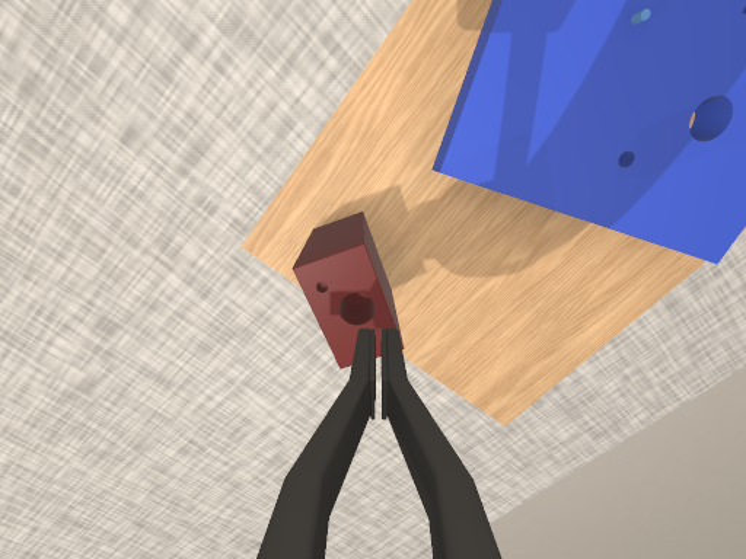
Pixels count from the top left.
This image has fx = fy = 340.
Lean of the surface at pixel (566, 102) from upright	90 degrees
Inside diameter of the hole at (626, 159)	0.4 in
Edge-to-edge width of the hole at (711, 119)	1.0 in
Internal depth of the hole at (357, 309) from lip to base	0.9 in
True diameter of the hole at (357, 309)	0.7 in
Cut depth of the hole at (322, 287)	0.2 in
